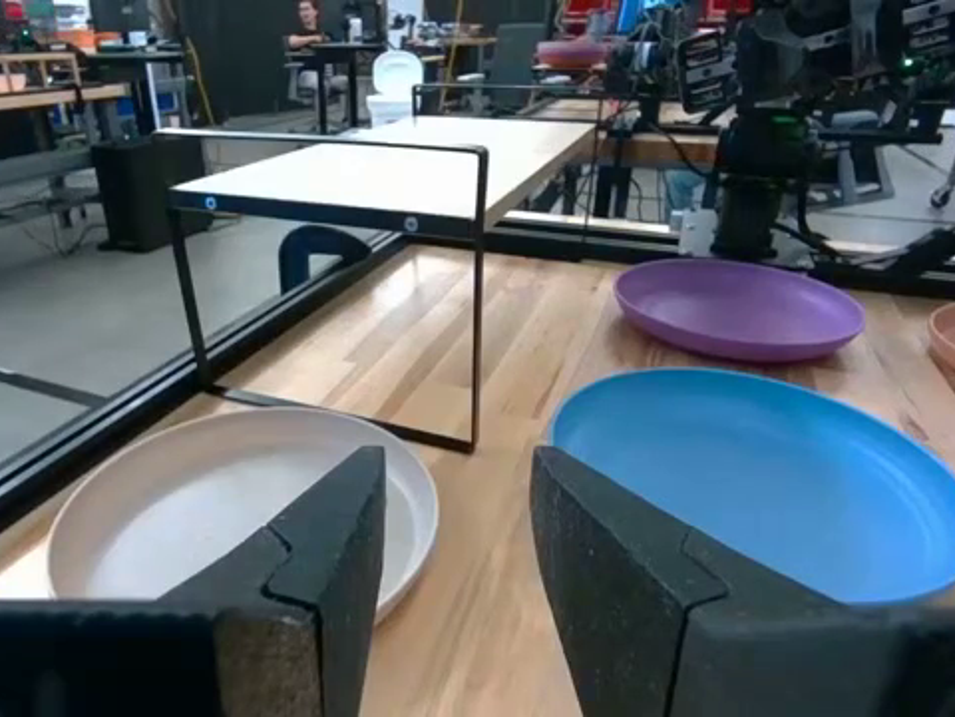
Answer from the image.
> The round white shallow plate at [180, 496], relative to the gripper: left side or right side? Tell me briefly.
Left, that's it.
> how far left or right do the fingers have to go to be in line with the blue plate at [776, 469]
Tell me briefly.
About 19.9 cm to the right, I think.
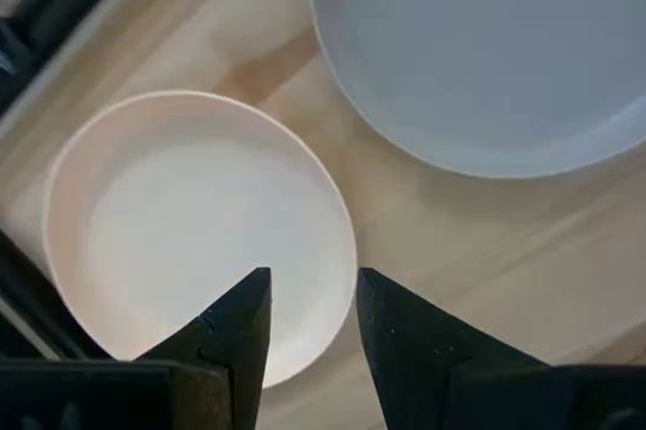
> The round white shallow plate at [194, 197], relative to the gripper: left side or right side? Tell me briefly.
Left, that's it.
